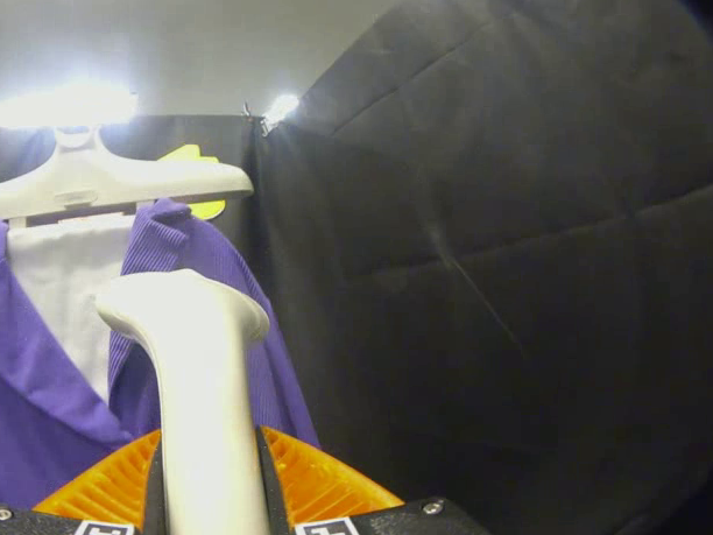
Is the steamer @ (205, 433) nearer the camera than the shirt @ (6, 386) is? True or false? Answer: True
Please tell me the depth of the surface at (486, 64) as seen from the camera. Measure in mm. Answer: Roughly 527 millimetres
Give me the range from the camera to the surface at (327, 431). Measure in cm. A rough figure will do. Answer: Roughly 97 centimetres
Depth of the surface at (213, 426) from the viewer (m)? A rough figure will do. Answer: Roughly 0.10 metres
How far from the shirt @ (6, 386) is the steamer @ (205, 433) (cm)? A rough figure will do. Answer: Roughly 28 centimetres
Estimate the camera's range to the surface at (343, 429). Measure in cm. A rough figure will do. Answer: Roughly 91 centimetres
